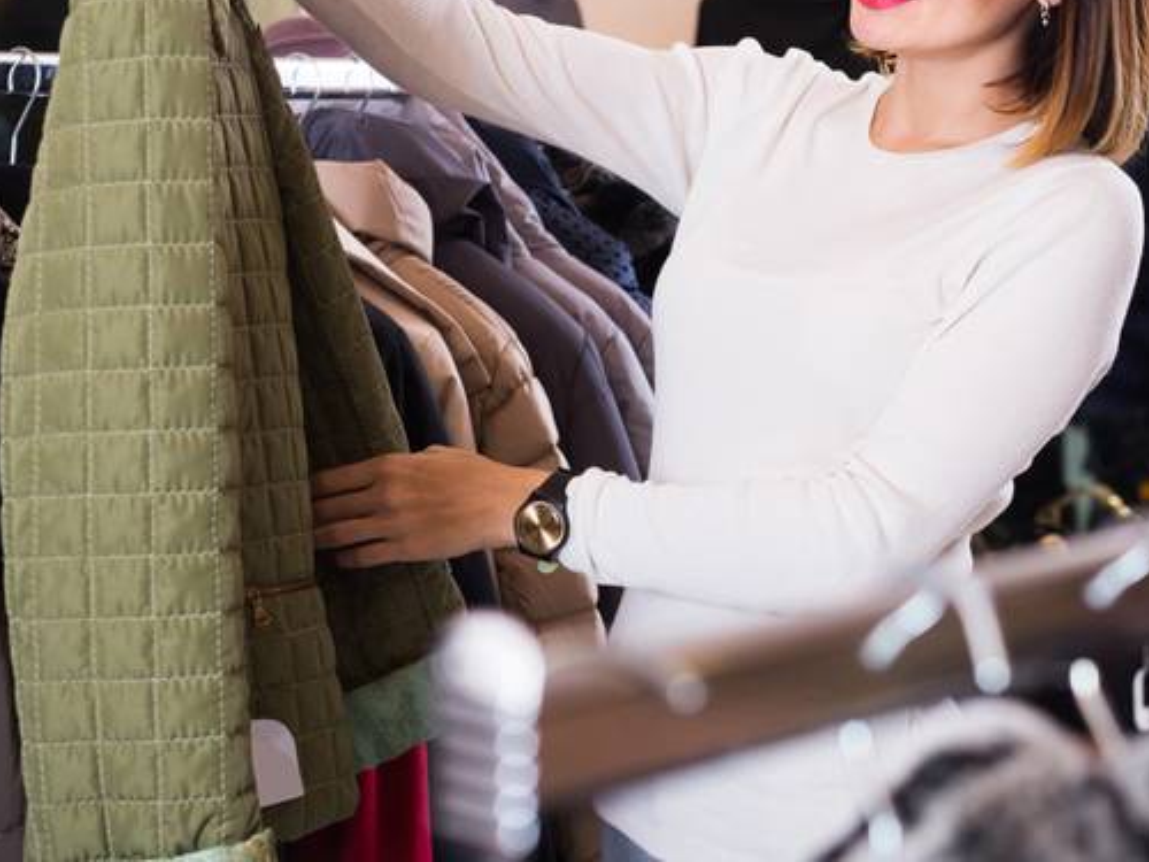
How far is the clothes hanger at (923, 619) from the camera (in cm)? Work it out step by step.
Edges: (859, 657), (1009, 657)
Actual size ≈ 4.7 cm
Size in the image = 1009 - 859 = 150 px
Focal length ≈ 2500 px
Depth = focal length · actual size / size in the image = 2500 · 4.7 / 150 = 78.3 cm
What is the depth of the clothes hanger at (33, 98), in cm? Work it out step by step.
Edges: (20, 47), (18, 165)
Actual size ≈ 9.6 cm
Size in the image = √((20 - 18)² + (165 - 47)²) = 118 px
Depth = focal length · actual size / size in the image = 2500 · 9.6 / 118 = 203.4 cm
